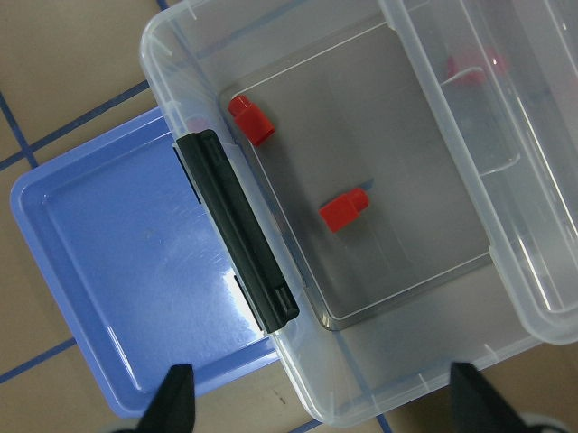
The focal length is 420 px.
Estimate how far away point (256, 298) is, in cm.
34.9
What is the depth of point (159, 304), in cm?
52.9
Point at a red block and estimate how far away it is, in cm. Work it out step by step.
Location: (341, 211)
Edge pixels: (325, 222), (366, 194)
Apparent span = sqrt((366 - 325)^2 + (222 - 194)^2) = 50 px
Physical span ≈ 5.9 cm
Distance from the camera = focal length * physical span / apparent span = 420 * 5.9 / 50 = 49.6 cm
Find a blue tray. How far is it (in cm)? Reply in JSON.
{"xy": [129, 253], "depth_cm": 52.8}
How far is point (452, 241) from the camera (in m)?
0.511
